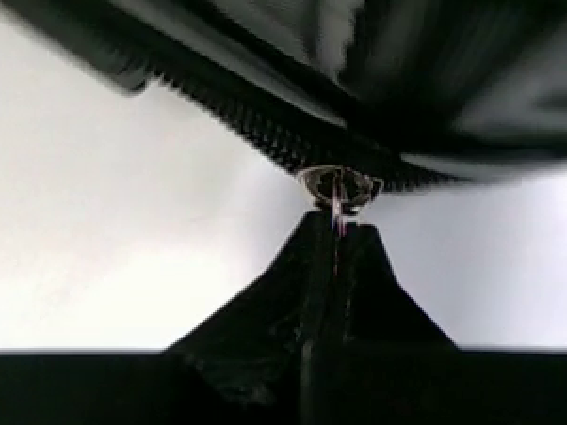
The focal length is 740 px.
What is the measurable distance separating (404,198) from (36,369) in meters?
0.217

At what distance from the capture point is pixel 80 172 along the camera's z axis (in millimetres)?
248

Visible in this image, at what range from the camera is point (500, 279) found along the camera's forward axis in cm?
24.5

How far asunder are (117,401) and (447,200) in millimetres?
221

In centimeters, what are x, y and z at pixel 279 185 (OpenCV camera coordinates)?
(-0.1, -1.0, 24.7)

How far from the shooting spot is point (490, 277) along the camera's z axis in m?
0.245

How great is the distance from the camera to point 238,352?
0.269ft

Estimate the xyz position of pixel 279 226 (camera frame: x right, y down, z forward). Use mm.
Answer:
(-1, 4, 246)

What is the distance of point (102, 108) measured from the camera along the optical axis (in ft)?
0.817

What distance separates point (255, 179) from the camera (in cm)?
24.7

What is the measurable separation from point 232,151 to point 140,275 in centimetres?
5.0

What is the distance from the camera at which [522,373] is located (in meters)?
0.033

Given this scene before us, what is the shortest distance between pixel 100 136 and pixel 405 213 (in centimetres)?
10.4

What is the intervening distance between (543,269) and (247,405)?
0.218 m

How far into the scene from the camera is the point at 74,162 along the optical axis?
248 mm

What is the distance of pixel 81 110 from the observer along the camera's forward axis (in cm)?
24.9

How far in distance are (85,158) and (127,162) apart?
1.3cm

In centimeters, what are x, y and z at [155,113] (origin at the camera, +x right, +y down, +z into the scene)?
(-4.2, -3.3, 24.9)
